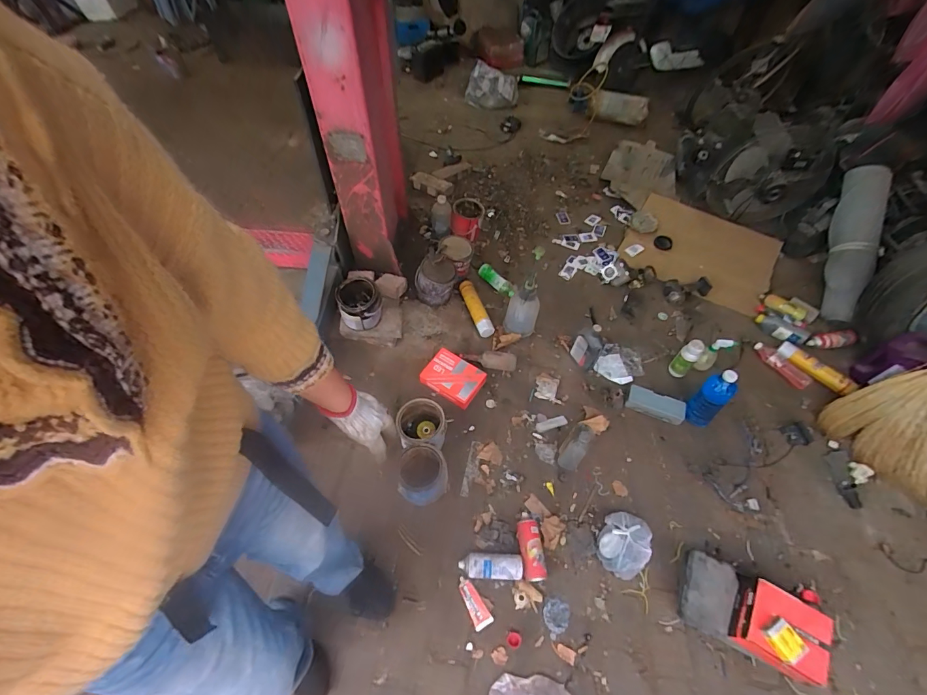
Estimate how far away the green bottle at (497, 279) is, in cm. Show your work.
Opposite edges: (480, 266), (512, 295)
Real span ≈ 19.3 cm
Span in the image = √((512 − 480)² + (295 − 266)²) = 43 px
Focal length ≈ 400 px
Depth = focal length × real span / span in the image = 400 × 19.3 / 43 = 179.5 cm
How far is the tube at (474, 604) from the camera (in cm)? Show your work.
Opposite edges: (461, 576), (483, 630)
Real span ≈ 16.3 cm
Span in the image = √((483 − 461)² + (630 − 576)²) = 58 px
Depth = focal length × real span / span in the image = 400 × 16.3 / 58 = 112.4 cm
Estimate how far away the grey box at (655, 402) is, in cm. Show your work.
Opposite edges: (628, 395), (685, 415)
Real span ≈ 21.8 cm
Span in the image = √((685 − 628)² + (415 − 395)²) = 60 px
Depth = focal length × real span / span in the image = 400 × 21.8 / 60 = 145.3 cm
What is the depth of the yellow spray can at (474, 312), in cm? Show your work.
Opposite edges: (462, 281), (489, 337)
Real span ≈ 25.9 cm
Span in the image = √((489 − 462)² + (337 − 281)²) = 62 px
Depth = focal length × real span / span in the image = 400 × 25.9 / 62 = 167.1 cm
